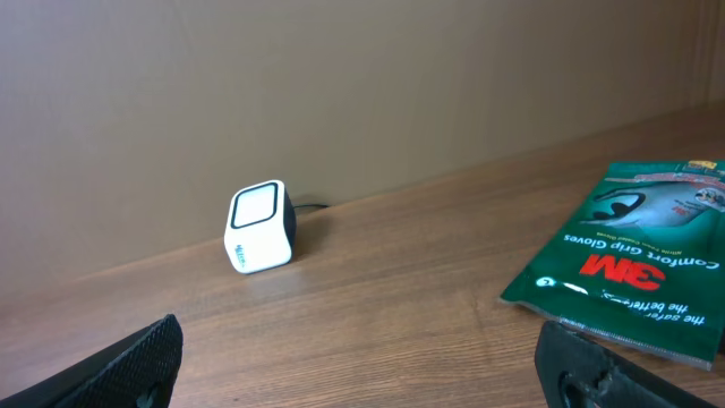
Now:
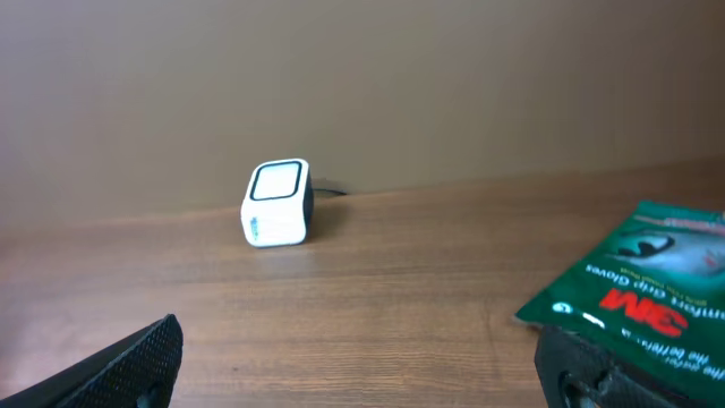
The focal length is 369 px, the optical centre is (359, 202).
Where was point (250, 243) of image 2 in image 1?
[239, 270]
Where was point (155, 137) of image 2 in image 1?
[131, 183]
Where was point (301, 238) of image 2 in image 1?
[288, 257]
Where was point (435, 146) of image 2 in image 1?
[406, 144]
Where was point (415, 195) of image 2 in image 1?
[394, 195]
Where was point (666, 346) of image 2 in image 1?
[647, 302]
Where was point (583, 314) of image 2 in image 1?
[566, 284]
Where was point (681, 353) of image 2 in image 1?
[661, 306]
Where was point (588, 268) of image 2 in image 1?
[566, 238]
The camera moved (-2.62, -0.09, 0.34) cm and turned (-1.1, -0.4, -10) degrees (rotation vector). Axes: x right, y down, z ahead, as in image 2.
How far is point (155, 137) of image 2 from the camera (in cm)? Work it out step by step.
Same point in image 1: (131, 183)
Lens distortion: small
With the camera's turn undone = (131, 183) rotated by (1.1, 0.4, 10) degrees = (141, 137)
Disparity in x = 141 - 155 = -14 px
Pixels from centre = 141 - 359 = -218 px
Depth = (focal length × move right - pixels from centre × move ahead) / disparity = (369 × (-2.62) - (-218) × 0.34) / (-14) = (-966.78 - (-74.12)) / (-14) = -892.66 / (-14) = 63.8 cm
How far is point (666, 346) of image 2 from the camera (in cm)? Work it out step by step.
Same point in image 1: (647, 302)
Lens distortion: small
With the camera's turn undone = (647, 302) rotated by (1.1, 0.4, 10) degrees = (628, 344)
Disparity in x = 628 - 666 = -38 px
Pixels from centre = 628 - 359 = 269 px
Depth = (focal length × move right - pixels from centre × move ahead) / disparity = (369 × (-2.62) - 269 × 0.34) / (-38) = (-966.78 - 91.46) / (-38) = -1058.24 / (-38) = 27.8 cm
